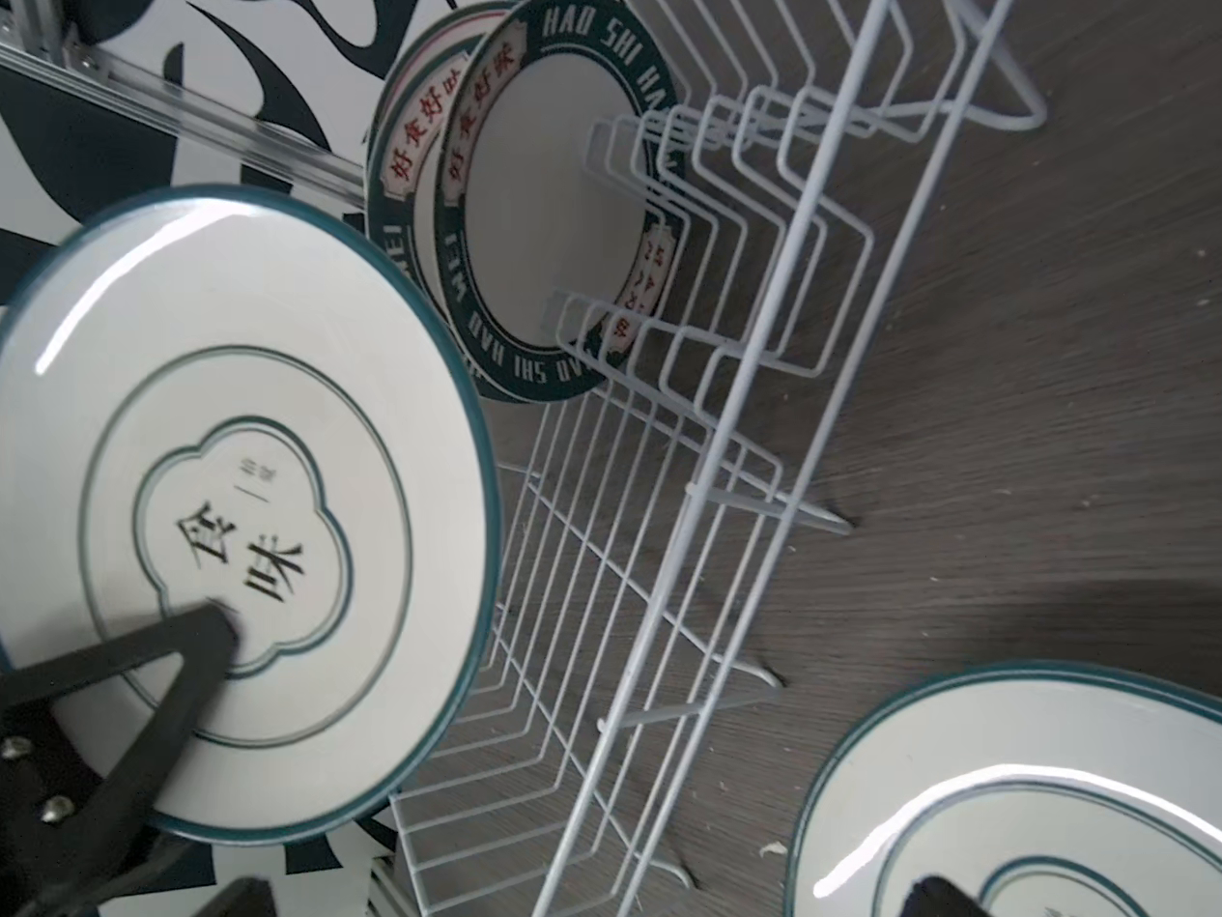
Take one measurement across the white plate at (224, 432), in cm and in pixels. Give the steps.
Physical size ≈ 17.3 cm
Opposite edges: (23, 290), (449, 718)
Size in pixels = √((449 − 23)² + (718 − 290)²) = 604 px
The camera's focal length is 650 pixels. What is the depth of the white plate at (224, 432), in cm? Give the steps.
Depth = focal length × physical size / size in pixels = 650 × 17.3 / 604 = 18.6 cm
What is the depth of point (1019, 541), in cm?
22.0
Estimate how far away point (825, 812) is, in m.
0.221
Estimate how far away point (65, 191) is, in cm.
62.9
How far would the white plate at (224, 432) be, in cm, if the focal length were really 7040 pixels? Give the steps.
Depth = focal length × physical size / size in pixels = 7040 × 17.3 / 604 = 201.6 cm
